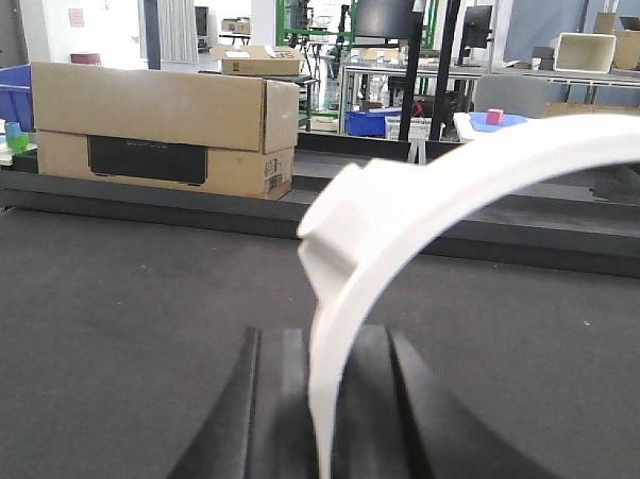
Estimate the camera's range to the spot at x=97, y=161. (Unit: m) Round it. Around 1.03 m.
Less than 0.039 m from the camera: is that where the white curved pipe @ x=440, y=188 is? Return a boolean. false
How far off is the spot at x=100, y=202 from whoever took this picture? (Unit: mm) The camera is 1040 mm from the spot at x=100, y=202.
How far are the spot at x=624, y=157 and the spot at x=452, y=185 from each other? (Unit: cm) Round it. Looks like 3 cm.
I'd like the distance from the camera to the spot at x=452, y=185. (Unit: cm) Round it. 8 cm, roughly.
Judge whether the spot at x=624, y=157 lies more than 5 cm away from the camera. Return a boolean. true
